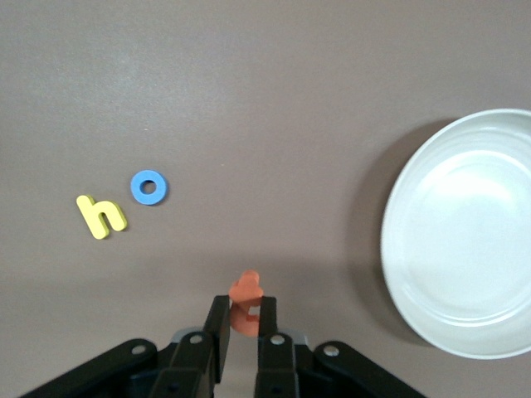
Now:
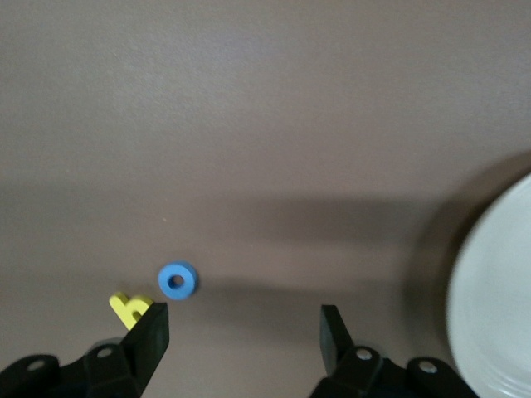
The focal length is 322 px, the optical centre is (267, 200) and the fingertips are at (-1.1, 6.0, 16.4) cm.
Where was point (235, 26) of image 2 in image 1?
out of view
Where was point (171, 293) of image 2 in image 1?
[141, 197]
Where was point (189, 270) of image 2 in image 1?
[163, 177]
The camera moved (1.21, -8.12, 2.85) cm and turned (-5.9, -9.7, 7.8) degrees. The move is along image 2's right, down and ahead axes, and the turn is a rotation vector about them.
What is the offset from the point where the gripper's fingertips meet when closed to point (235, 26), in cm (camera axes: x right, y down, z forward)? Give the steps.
Same point in image 1: out of view, so can't triangulate
Estimated depth: about 19.6 cm
Right of the camera = (x - centre x) * depth / focal length = (235 - 267) * 19.6 / 322 = -1.9 cm
Down from the camera = (y - centre y) * depth / focal length = (26 - 200) * 19.6 / 322 = -10.6 cm
From the fingertips = (right, down, depth) - fingertips = (-1.9, -10.6, 19.6) - (-1.1, 6.0, 16.4) = (-0.8, -16.6, 3.2) cm
Would closing now pinch that exact spot? no
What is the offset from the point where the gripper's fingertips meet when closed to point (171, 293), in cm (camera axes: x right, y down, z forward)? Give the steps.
Same point in image 1: (141, 197)
Lens distortion: small
Without the rotation = (141, 197) rotated by (5.9, 9.7, -7.8) degrees = (199, 177)
Disparity in y = 177 - 293 = -116 px
Pixels from centre = 177 - 200 = -23 px
Depth = (focal length * move down - pixels from centre * move ahead) / disparity = (322 * (-8.12) - (-23) * 2.85) / (-116) = (-2614.64 - (-65.55)) / (-116) = -2549.09 / (-116) = 22.0 cm
Right of the camera = (x - centre x) * depth / focal length = (171 - 267) * 22.0 / 322 = -6.6 cm
Down from the camera = (y - centre y) * depth / focal length = (293 - 200) * 22.0 / 322 = 6.4 cm
From the fingertips = (right, down, depth) - fingertips = (-6.6, 6.4, 22.0) - (-1.1, 6.0, 16.4) = (-5.5, 0.4, 5.6) cm
Would closing now pinch that exact spot? no
